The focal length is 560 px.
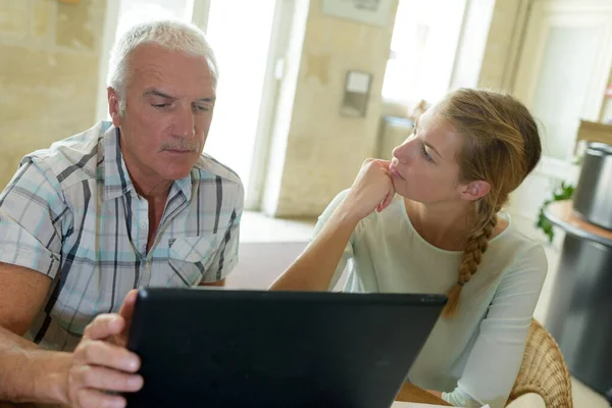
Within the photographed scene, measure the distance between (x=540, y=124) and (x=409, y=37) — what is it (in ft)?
13.1

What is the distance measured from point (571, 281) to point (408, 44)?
122 inches

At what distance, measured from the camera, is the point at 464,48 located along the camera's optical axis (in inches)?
208

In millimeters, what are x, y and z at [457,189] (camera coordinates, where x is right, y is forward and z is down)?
(358, 1317, -35)

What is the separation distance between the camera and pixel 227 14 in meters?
3.90

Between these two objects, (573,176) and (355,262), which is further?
(573,176)

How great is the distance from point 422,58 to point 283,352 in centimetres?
512

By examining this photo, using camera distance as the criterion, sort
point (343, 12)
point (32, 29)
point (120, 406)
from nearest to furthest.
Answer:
point (120, 406)
point (32, 29)
point (343, 12)

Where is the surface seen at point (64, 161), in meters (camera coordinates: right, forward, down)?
(-0.48, 1.11, -0.08)

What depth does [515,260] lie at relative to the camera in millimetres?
1274

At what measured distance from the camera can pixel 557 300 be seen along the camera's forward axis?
280cm

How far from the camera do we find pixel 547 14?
5.14m

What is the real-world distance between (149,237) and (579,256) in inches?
85.4

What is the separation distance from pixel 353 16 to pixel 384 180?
127 inches

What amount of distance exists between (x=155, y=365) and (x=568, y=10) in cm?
538

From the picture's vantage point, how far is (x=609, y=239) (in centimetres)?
242

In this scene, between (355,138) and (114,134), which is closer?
(114,134)

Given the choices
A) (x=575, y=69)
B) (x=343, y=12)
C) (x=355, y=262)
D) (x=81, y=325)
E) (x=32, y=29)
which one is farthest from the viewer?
(x=575, y=69)

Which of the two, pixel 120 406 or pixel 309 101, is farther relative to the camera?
pixel 309 101

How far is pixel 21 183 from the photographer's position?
1.05 m

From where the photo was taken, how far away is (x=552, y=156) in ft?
16.9

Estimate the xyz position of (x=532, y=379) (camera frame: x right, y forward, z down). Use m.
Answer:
(0.50, 1.23, 0.39)

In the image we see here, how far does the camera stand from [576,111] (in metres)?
4.86
